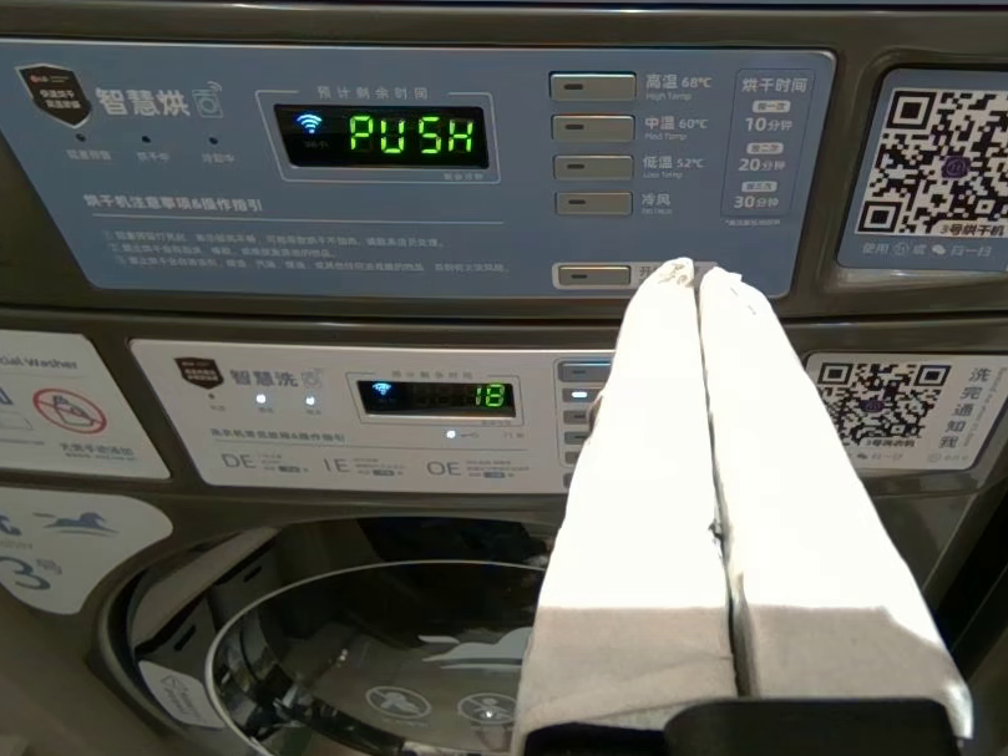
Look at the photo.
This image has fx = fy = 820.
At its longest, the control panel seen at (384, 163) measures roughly 28.1 centimeters.
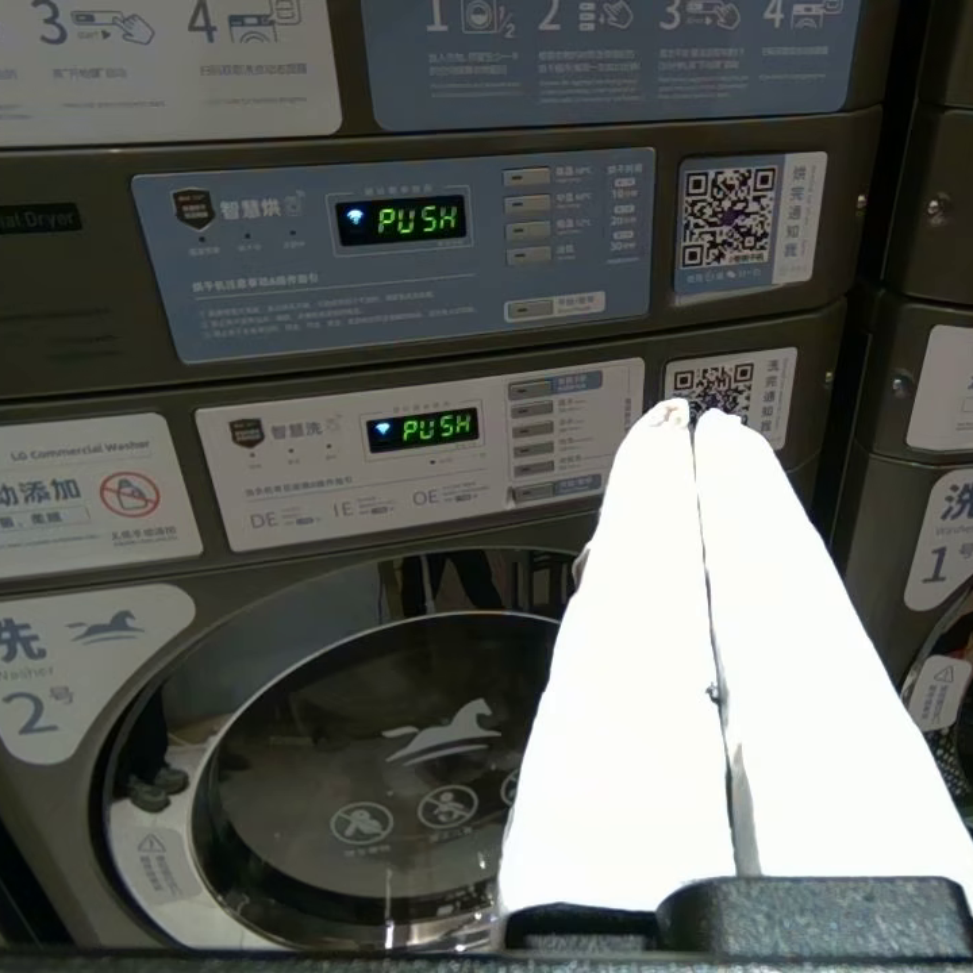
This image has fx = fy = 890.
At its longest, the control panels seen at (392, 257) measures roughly 27.9 centimeters.
